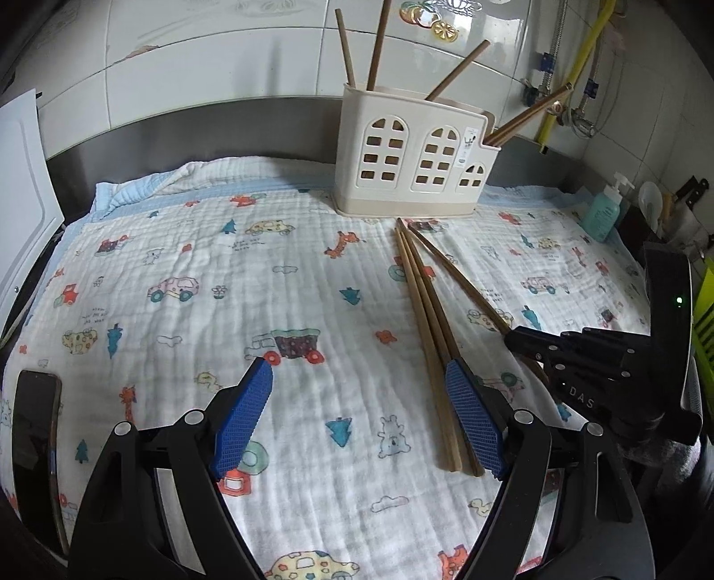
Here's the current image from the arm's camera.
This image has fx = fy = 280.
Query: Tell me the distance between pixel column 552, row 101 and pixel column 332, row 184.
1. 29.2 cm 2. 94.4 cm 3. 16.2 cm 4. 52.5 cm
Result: 1. 29.2 cm
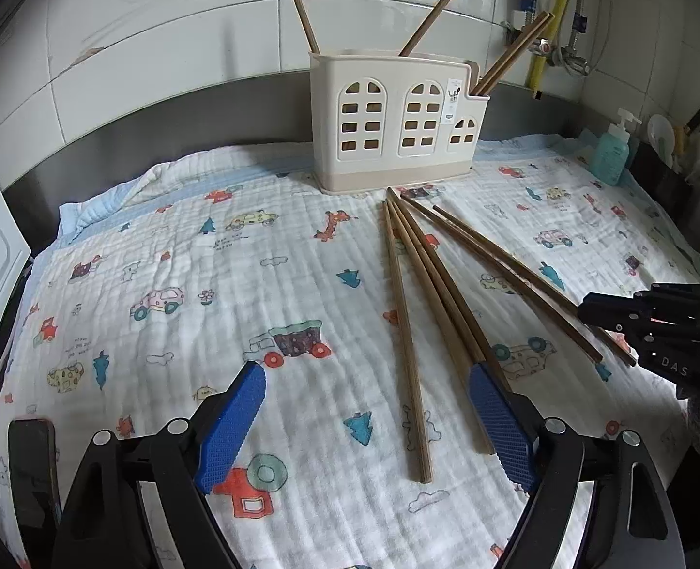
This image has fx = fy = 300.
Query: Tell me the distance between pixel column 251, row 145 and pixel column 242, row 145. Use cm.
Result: 1.2 cm
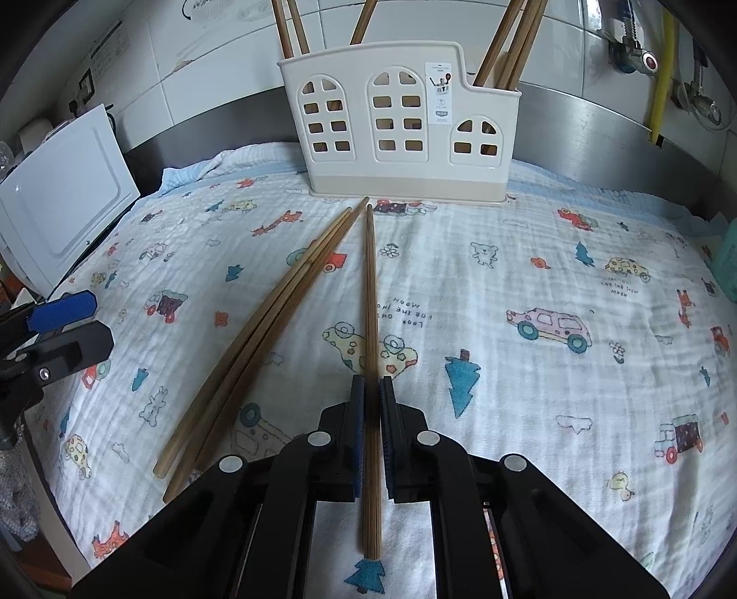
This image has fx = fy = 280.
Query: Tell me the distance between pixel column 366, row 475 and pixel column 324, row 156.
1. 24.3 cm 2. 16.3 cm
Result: 1. 24.3 cm
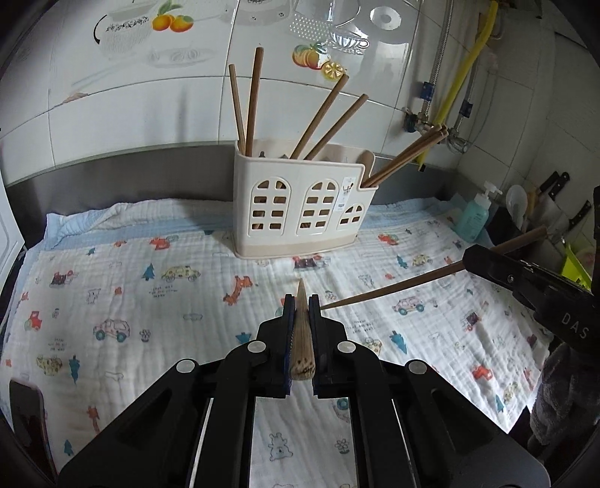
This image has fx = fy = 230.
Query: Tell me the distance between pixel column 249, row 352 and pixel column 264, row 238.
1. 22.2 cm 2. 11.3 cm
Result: 1. 22.2 cm
